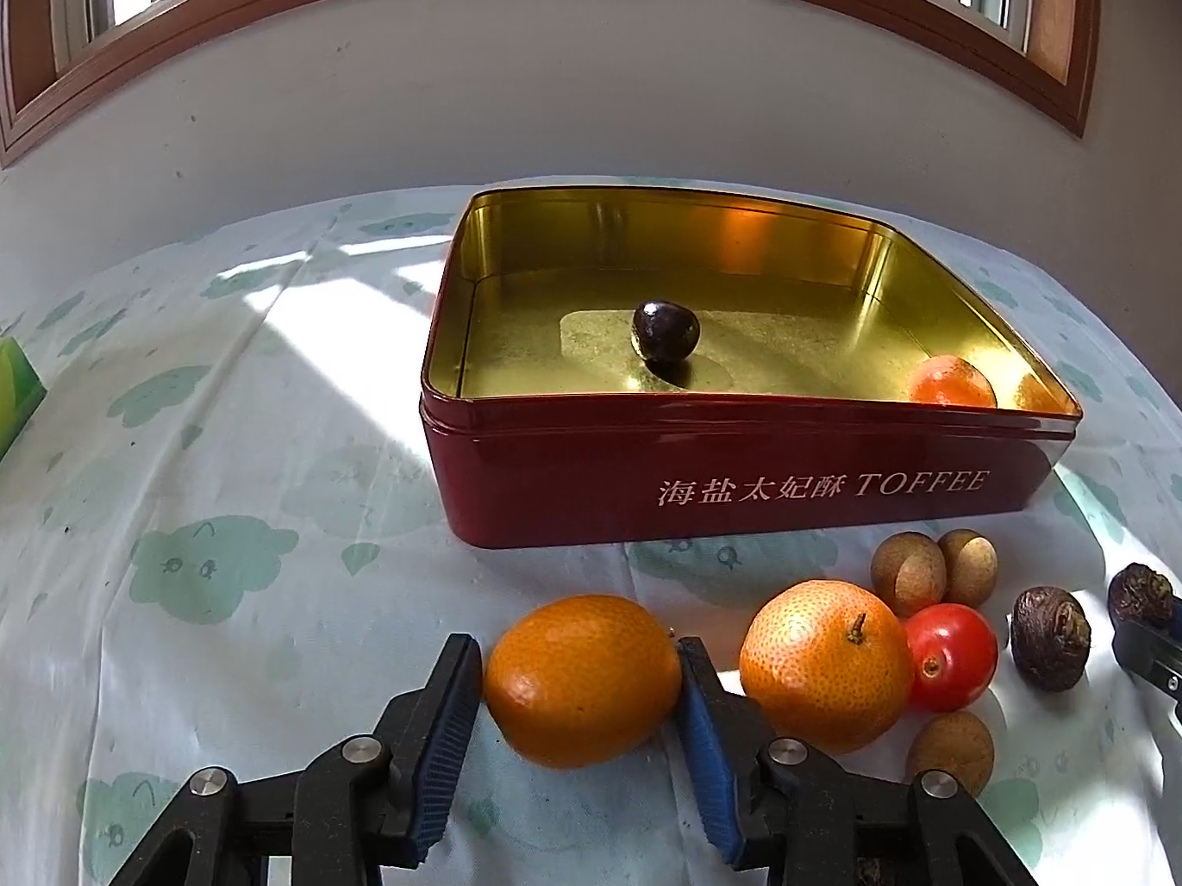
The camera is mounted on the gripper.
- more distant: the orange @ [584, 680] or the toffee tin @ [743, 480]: toffee tin
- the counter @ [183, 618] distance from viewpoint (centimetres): 12.8
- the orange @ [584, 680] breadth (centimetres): 4.0
